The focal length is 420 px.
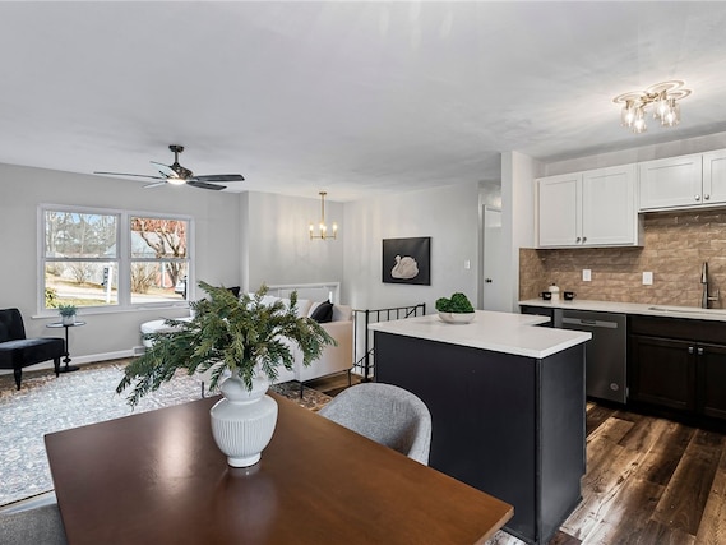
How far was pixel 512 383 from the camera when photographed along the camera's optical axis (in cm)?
201

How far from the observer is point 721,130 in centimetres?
341

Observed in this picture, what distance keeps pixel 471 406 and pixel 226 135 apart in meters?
2.94

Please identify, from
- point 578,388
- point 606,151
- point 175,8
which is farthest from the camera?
point 606,151

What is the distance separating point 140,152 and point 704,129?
5.01m

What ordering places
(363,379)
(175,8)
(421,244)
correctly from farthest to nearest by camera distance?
(421,244) → (363,379) → (175,8)

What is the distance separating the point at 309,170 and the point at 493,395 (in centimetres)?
362

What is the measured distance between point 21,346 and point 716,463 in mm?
5987

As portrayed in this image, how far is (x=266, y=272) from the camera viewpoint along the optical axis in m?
6.49

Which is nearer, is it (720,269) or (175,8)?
(175,8)

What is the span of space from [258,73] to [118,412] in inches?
121

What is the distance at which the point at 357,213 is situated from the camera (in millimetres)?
7168

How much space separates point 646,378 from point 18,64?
4.92m

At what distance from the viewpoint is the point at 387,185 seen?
230 inches

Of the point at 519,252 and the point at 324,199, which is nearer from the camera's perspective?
the point at 519,252

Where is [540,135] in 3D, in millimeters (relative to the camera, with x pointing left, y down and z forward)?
(-1510, -1163, 3559)

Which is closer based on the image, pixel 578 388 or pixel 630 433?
pixel 578 388

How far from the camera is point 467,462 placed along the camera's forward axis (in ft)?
7.18

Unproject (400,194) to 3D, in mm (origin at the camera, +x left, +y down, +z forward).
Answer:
(-571, -1201, 6438)

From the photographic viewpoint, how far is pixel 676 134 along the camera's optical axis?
3.53 metres

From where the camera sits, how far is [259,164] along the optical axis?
463 centimetres

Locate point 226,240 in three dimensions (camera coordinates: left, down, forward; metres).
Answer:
(2.12, -0.50, 6.47)

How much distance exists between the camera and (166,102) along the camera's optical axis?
286 centimetres
